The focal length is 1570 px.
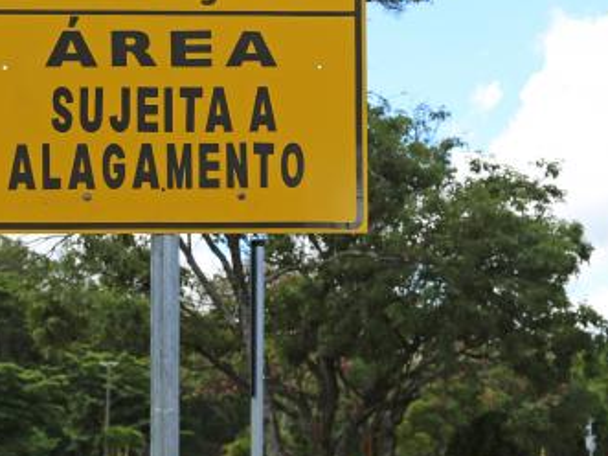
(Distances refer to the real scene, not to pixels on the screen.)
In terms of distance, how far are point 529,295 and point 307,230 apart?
69.8 ft

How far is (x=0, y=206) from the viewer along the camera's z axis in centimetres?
542

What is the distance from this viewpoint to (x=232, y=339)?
31029 millimetres

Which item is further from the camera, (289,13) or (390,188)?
(390,188)

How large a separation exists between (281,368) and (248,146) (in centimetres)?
3164

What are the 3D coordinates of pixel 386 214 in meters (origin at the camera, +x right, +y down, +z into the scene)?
(1.36, -0.23, 25.88)

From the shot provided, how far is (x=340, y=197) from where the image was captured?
5433 mm

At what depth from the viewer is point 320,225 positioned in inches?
213

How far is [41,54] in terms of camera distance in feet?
18.1

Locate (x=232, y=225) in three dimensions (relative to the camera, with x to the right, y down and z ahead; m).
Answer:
(-0.25, -0.01, 5.39)

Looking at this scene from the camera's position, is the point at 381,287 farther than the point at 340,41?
Yes

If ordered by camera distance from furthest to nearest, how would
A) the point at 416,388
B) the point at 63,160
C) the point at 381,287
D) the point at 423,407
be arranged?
the point at 423,407, the point at 416,388, the point at 381,287, the point at 63,160

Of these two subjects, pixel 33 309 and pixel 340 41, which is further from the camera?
pixel 33 309

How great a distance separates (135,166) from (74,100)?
314 millimetres

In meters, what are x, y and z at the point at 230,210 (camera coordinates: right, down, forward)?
(-0.25, -0.06, 5.40)

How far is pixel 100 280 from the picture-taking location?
2746 cm

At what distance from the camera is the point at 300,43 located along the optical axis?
554cm

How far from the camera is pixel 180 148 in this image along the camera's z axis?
544 cm

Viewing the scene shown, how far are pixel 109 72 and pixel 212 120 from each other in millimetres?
394

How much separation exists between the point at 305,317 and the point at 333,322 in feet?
2.40

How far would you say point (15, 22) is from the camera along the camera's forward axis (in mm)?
5549

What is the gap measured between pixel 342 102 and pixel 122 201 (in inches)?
33.2

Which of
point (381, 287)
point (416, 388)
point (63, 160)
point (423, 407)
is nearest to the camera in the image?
point (63, 160)
